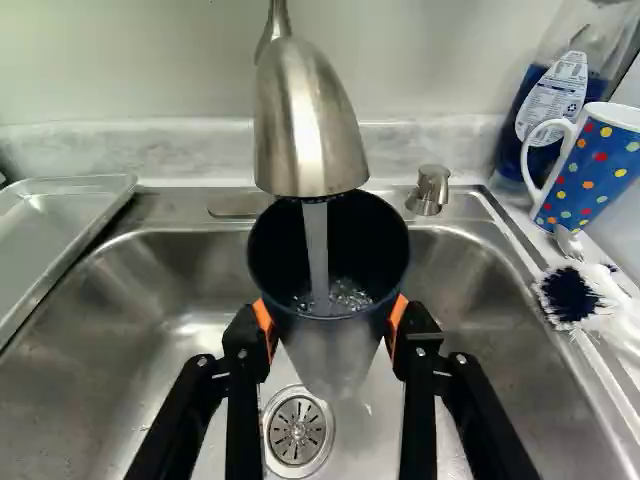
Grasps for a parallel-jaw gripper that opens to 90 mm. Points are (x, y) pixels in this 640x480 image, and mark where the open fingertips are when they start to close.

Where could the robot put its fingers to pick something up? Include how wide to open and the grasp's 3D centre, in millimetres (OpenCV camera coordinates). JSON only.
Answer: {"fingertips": [[409, 189], [449, 191]], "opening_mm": 57, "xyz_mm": [141, -85, 339]}

